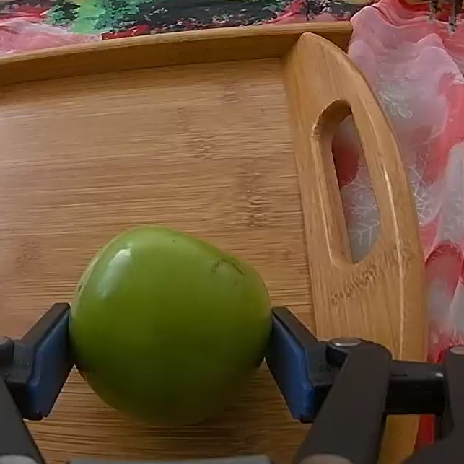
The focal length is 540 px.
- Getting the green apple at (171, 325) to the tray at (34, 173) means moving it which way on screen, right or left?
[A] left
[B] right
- [A]
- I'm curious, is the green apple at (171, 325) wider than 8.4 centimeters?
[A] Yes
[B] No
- [B]
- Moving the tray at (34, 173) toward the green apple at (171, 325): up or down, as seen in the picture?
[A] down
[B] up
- [A]
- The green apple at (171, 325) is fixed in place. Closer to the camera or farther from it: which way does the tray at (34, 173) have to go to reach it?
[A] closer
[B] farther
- [A]
